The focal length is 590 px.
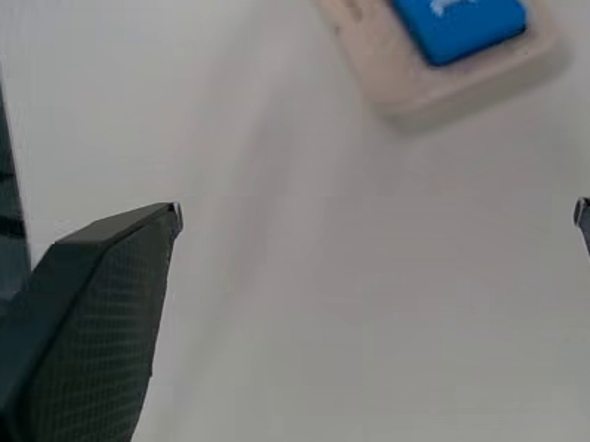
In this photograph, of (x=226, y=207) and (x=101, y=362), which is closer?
(x=101, y=362)

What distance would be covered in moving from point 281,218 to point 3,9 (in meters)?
0.13

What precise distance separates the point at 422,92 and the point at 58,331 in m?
0.13

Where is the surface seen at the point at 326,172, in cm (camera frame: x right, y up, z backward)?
(0.9, 1.4, -16.2)

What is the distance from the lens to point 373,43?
0.561 feet

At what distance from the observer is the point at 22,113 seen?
0.621 ft

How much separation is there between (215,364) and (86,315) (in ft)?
0.28

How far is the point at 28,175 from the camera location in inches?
7.09

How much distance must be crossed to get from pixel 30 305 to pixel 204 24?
0.14 meters

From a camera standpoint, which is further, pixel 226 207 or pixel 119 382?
pixel 226 207

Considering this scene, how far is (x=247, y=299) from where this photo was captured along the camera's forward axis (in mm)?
155

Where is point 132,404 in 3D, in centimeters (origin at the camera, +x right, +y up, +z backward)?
(-2.2, -2.5, -8.5)

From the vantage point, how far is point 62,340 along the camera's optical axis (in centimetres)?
6.5

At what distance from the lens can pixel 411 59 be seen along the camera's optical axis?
0.546 feet

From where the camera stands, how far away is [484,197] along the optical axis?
0.496ft

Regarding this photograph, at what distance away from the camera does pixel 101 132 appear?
0.18m

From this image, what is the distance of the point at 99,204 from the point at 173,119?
33 mm

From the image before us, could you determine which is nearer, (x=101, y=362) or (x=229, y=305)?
(x=101, y=362)

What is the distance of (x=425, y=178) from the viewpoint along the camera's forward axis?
0.16 metres

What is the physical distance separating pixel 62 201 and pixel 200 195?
1.60 inches

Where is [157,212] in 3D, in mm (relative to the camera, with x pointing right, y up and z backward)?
(-23, 2, -100)
